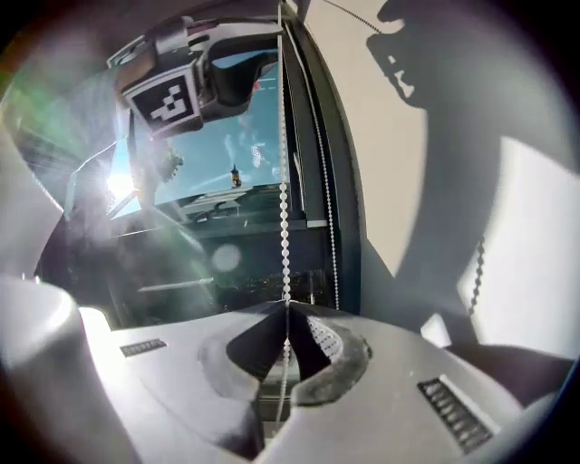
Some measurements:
> I'm checking: point column 304, row 154 further than 300 millimeters from the camera?
[A] No
[B] Yes
[A]
> From where this photo was taken, how far away is point column 348, row 304?
[A] 85 millimeters
[B] 190 millimeters
[C] 127 millimeters
[B]
> Point column 348, row 304 to point column 352, row 170, how far?
[A] 932 millimeters
[B] 96 millimeters
[C] 204 millimeters
[D] 436 millimeters
[C]
> Which is more close to camera, point column 372, row 228 or point column 306, row 246?
[A] point column 372, row 228
[B] point column 306, row 246
[A]
> Order point column 329, row 214 and point column 394, row 311 by distance to the camera: which is closest?
[A] point column 329, row 214
[B] point column 394, row 311
[B]
> how far away is point column 352, row 170 from the camera in this shot
[A] 116 millimeters
[B] 298 millimeters
[C] 479 millimeters
[D] 186 millimeters
[D]
